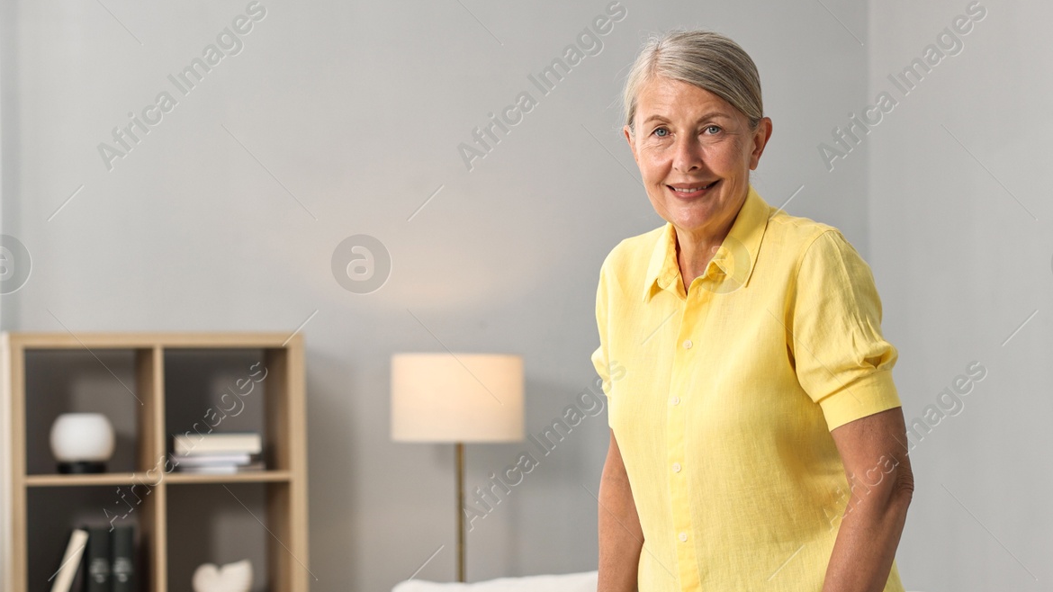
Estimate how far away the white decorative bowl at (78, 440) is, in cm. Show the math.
Opposite edges: (49, 437), (115, 437)
True size ≈ 17.6 cm
Size in pixels = 115 - 49 = 66 px
Focal length ≈ 1300 px
Depth = focal length * true size / size in pixels = 1300 * 17.6 / 66 = 346.7 cm
